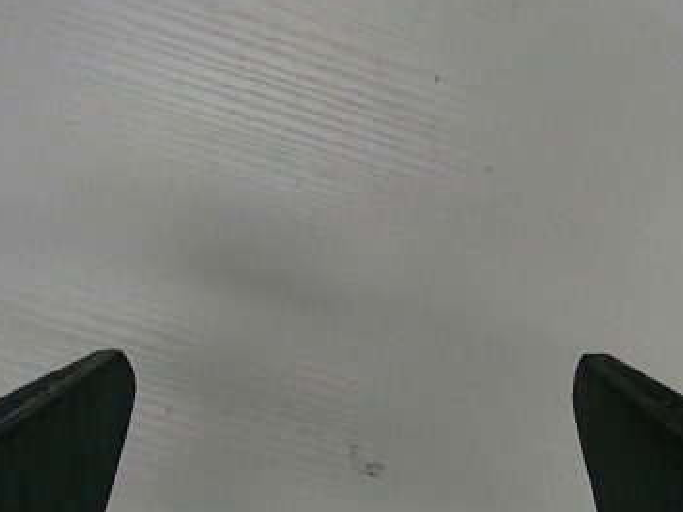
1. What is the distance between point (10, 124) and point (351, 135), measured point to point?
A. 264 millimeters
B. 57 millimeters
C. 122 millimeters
C. 122 millimeters
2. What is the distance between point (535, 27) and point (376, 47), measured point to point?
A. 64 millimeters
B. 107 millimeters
A. 64 millimeters
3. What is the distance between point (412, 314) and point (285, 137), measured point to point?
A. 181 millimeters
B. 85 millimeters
B. 85 millimeters
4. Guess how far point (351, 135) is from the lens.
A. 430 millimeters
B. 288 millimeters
B. 288 millimeters
